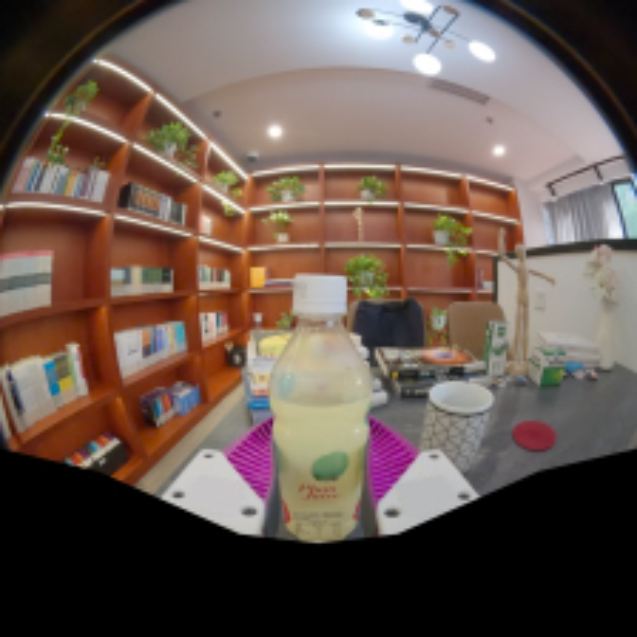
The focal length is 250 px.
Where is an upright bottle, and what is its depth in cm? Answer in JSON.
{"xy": [319, 399], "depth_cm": 9.7}
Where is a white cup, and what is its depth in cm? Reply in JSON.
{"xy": [459, 425], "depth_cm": 19.7}
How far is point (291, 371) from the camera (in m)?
0.10
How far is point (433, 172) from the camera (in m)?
2.11
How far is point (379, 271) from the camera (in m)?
2.31
